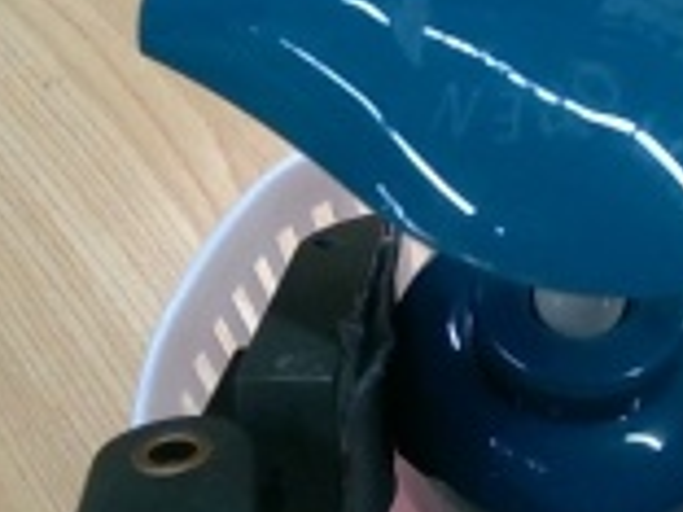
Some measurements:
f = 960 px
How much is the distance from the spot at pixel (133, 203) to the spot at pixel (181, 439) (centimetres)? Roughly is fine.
22 cm
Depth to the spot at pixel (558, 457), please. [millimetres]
74 mm
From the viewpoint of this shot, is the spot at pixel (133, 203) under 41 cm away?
yes
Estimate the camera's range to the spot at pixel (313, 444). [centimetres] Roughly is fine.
7 cm
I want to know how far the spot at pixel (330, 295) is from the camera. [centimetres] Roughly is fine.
9 cm
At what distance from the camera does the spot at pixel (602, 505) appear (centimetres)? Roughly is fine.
7 cm
